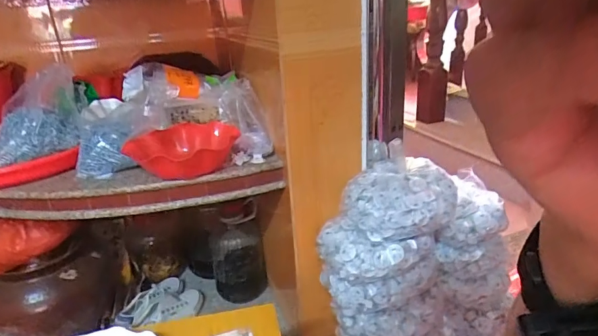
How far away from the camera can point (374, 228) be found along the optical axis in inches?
29.40

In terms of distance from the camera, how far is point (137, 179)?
85.3cm

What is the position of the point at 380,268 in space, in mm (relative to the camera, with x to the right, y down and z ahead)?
(151, 186, 743)

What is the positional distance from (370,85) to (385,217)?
0.274m

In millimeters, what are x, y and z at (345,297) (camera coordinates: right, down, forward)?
(92, 257, 797)

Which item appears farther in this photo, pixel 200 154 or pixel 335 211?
pixel 335 211

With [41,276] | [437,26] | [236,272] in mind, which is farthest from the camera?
[437,26]

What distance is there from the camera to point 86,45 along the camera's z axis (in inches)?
47.66

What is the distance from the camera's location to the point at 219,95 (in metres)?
0.909

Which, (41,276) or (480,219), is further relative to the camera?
(41,276)

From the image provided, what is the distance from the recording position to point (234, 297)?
4.182 ft

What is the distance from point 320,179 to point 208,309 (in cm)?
57.3

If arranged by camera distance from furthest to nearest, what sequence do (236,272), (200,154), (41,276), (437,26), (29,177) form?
(437,26)
(236,272)
(41,276)
(29,177)
(200,154)

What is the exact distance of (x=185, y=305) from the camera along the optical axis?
118.4cm

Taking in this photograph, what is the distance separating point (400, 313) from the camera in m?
0.808

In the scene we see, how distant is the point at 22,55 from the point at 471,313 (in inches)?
57.10

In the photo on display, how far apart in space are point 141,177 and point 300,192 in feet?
1.257

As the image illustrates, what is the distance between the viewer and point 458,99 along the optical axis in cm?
215.3

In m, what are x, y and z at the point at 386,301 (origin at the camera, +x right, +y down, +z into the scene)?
(0.169, 0.258, 0.774)

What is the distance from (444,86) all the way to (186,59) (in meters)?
1.557

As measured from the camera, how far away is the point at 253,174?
2.748 ft

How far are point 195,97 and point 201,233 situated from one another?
0.526 meters
